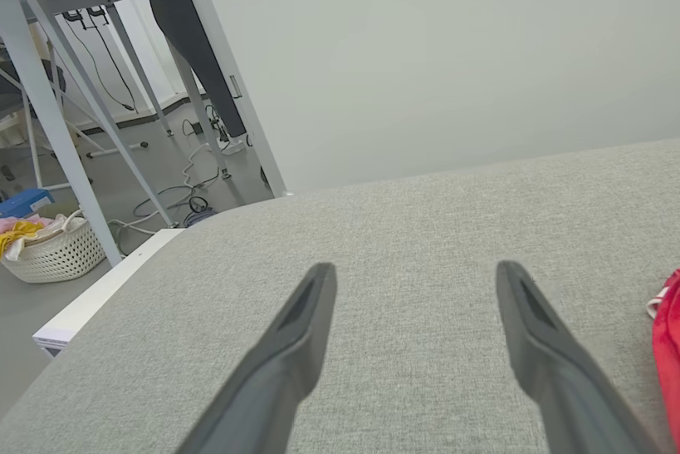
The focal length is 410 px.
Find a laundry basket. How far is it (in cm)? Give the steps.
Location: (57, 259)
Endpoints: (42, 239), (66, 279)
Size in the image = √((66 − 42)² + (279 − 239)²) = 47 px
Real size ≈ 14.0 cm
Depth = focal length × real size / size in the image = 410 × 14.0 / 47 = 122.1 cm
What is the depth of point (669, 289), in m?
0.20
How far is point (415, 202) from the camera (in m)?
0.38
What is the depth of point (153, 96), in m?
2.44
